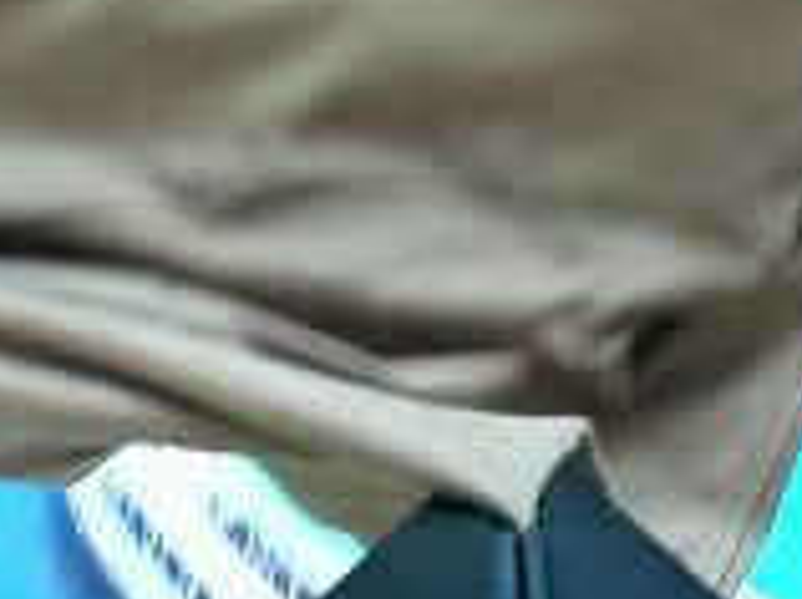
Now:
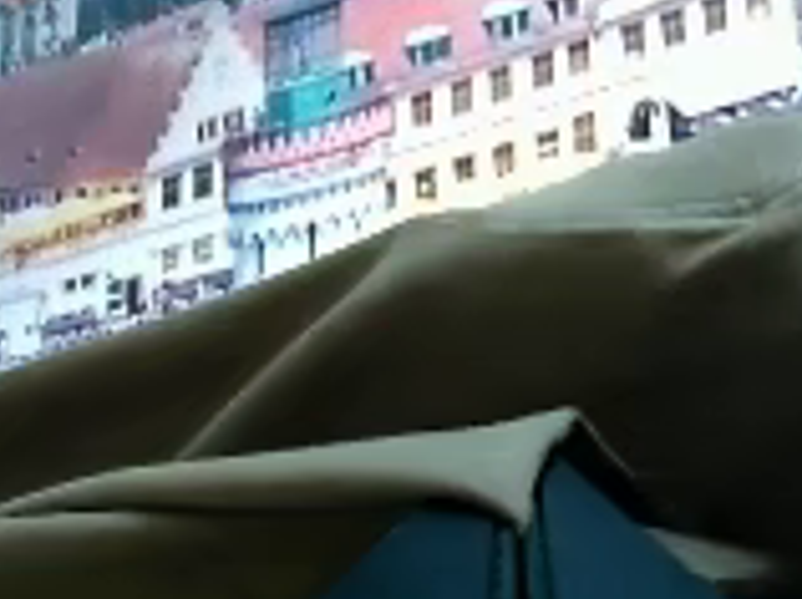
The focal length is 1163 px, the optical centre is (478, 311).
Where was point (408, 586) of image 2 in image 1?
on the gripper
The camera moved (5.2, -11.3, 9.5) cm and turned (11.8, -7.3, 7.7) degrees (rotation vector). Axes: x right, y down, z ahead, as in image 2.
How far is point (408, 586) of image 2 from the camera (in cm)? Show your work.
In image 1: it moves with the camera, so can't triangulate
Depth by eye ≈ 11.4 cm
